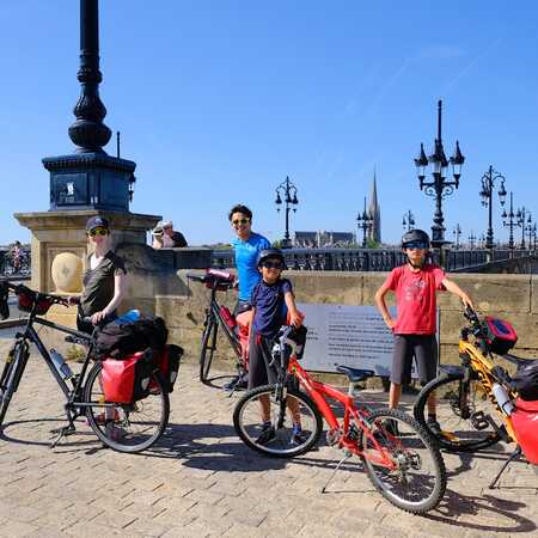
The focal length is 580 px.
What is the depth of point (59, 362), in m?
4.746
